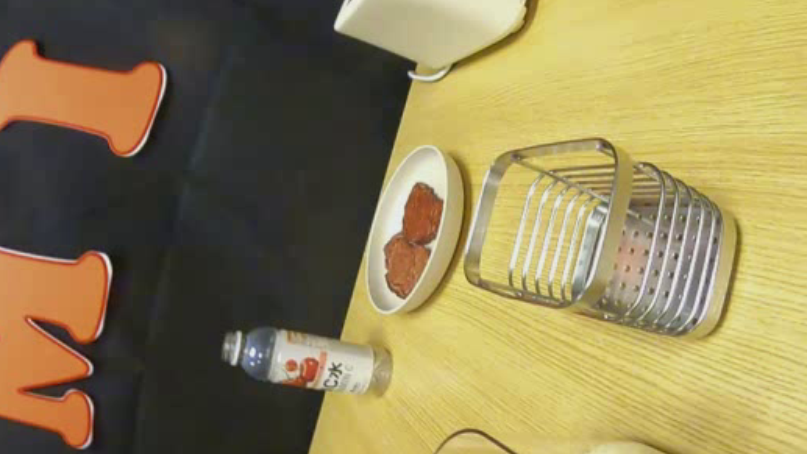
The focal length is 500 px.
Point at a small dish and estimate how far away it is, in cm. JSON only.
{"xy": [430, 170], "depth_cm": 56.5}
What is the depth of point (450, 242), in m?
0.467
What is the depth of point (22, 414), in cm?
67.0
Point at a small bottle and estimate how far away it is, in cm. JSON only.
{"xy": [291, 358], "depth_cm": 51.7}
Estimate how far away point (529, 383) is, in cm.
33.4
